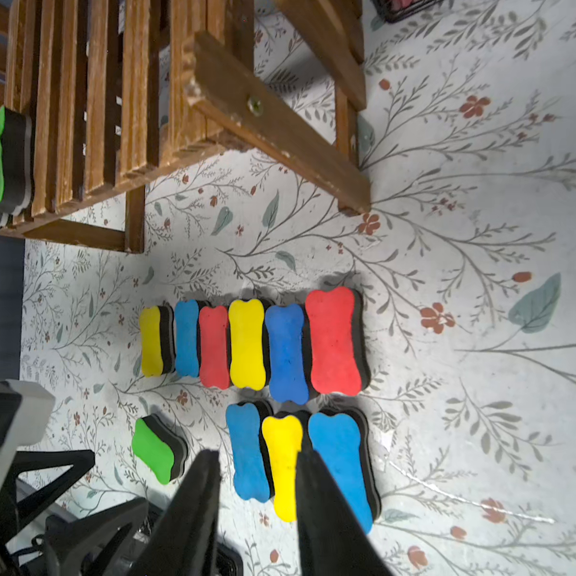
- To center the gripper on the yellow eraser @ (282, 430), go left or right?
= right
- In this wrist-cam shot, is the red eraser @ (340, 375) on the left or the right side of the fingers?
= right
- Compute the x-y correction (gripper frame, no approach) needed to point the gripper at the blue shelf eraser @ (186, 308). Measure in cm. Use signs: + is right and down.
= (-7.7, 8.1)
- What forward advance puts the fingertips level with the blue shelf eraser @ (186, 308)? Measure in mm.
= 220
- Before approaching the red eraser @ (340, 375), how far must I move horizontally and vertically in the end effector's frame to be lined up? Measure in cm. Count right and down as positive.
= (5.5, 6.8)
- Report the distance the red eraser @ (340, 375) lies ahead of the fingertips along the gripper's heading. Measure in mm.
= 114
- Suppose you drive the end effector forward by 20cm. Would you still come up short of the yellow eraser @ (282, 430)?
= Nope.
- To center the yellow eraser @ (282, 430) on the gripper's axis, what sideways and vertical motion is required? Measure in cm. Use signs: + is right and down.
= (1.6, 12.0)
